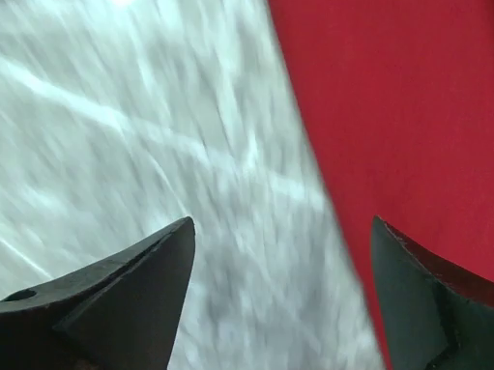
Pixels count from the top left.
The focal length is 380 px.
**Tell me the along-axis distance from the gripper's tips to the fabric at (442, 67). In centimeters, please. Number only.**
8.5

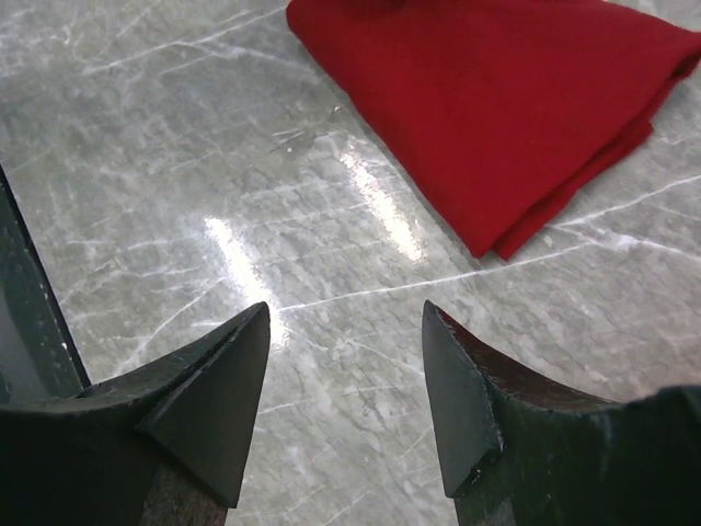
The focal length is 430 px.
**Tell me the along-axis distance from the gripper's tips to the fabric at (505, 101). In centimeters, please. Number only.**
22.6

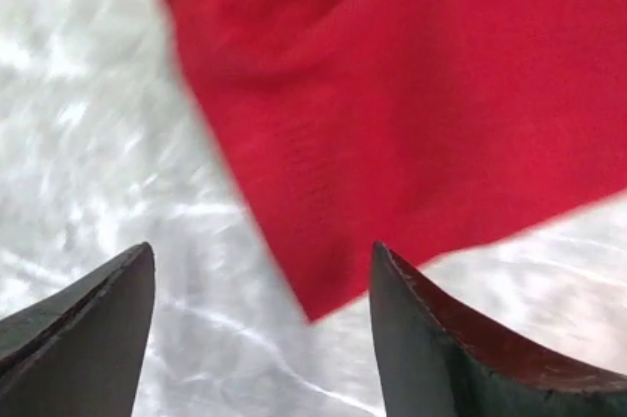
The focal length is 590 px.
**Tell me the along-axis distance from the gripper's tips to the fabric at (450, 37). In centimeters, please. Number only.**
6.3

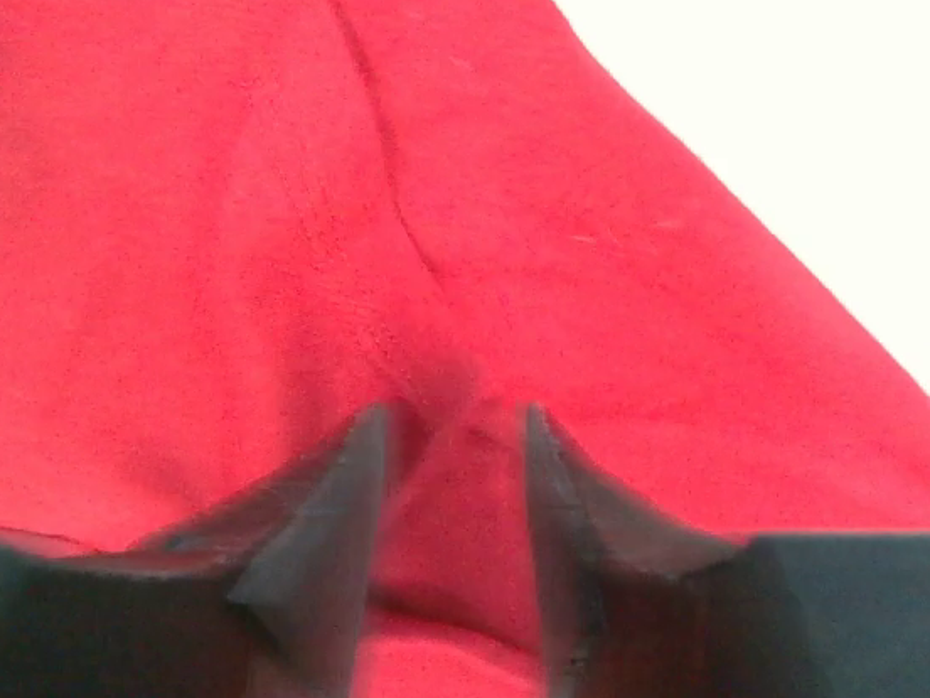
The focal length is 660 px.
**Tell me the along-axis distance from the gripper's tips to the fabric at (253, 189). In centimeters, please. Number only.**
5.0

